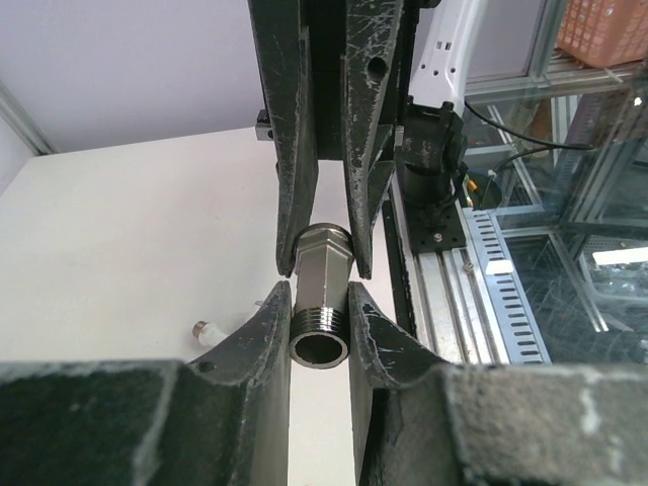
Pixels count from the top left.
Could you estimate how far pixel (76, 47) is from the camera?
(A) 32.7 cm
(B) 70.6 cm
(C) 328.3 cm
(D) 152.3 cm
B
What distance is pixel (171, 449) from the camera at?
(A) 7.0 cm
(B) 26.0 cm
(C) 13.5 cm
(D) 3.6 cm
D
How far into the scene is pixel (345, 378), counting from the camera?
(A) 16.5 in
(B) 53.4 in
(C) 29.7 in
A
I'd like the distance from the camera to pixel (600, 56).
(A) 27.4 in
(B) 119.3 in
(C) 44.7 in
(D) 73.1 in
A
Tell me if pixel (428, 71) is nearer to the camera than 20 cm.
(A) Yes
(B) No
B
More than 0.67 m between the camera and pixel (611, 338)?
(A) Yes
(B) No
B
